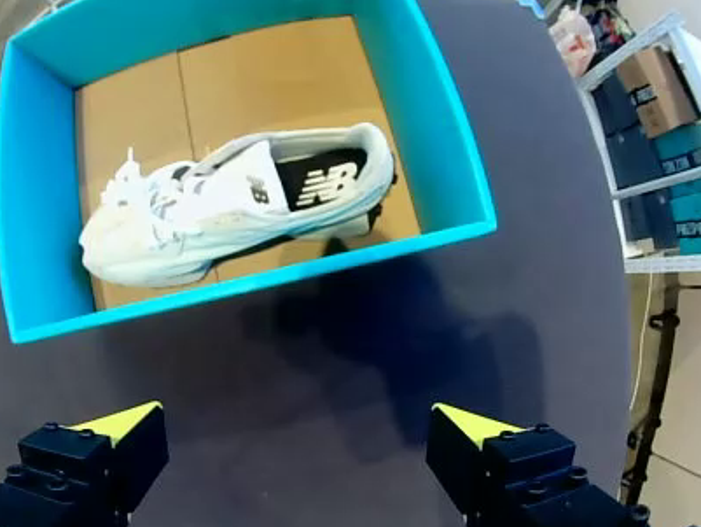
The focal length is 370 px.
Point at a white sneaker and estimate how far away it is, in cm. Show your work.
Location: (159, 230)
Edge pixels: (226, 144), (245, 251)
Apparent span = sqrt((245 - 226)^2 + (251 - 144)^2) = 109 px
Physical span ≈ 8.3 cm
Distance = focal length * physical span / apparent span = 370 * 8.3 / 109 = 28.2 cm
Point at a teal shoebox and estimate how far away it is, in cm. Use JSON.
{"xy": [191, 2], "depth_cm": 28.4}
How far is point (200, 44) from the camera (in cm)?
35.8
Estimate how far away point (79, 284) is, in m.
0.334
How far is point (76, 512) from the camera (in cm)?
5.1
